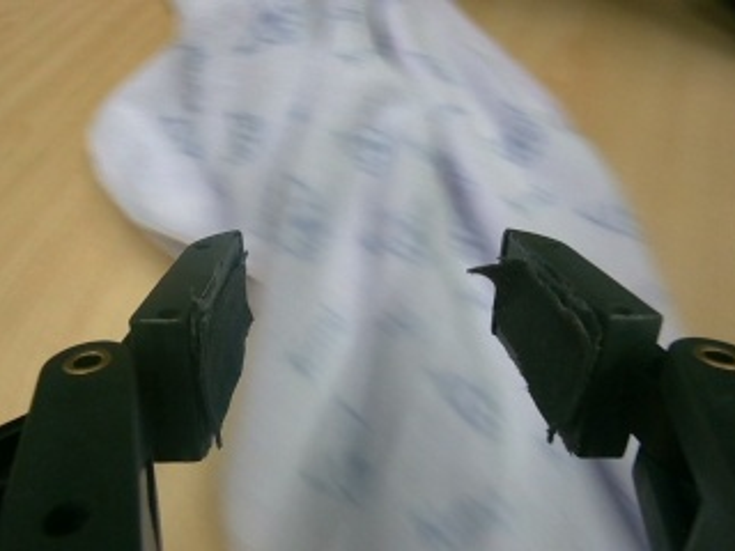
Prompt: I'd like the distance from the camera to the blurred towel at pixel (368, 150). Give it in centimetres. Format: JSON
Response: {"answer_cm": 24.7}

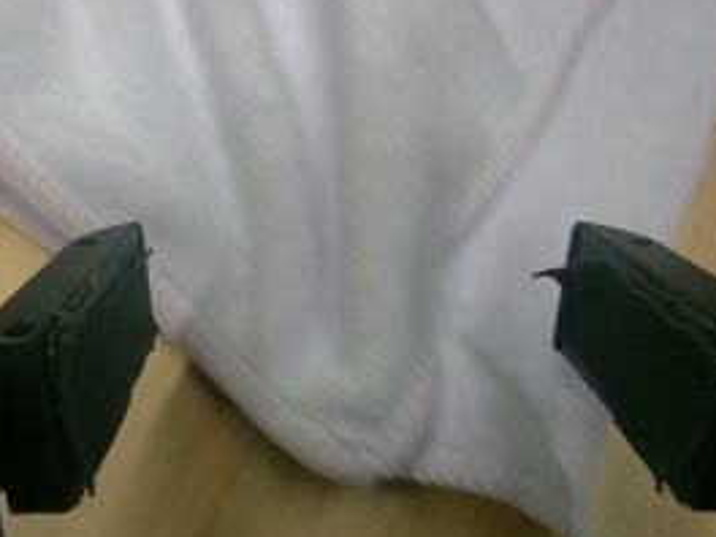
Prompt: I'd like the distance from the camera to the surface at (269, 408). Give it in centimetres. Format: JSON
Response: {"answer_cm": 12.0}

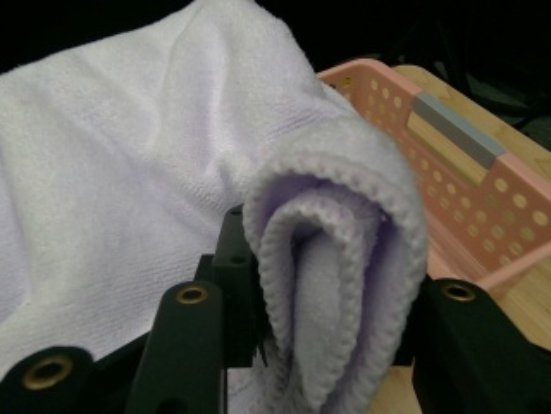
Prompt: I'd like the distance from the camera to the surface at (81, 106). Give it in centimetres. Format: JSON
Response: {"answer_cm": 14.2}

